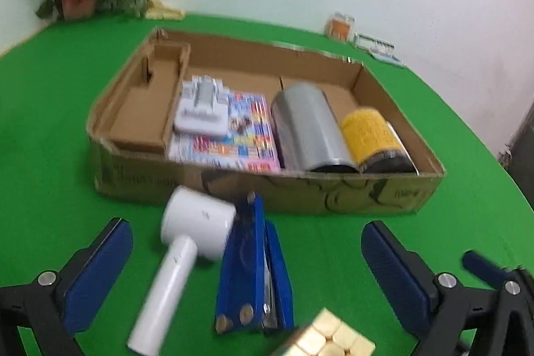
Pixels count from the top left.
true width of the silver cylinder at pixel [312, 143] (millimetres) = 74
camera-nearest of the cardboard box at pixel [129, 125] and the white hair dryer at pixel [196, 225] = white hair dryer
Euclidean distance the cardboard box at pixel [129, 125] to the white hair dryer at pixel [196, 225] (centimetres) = 14.5
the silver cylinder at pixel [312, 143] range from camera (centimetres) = 28.4
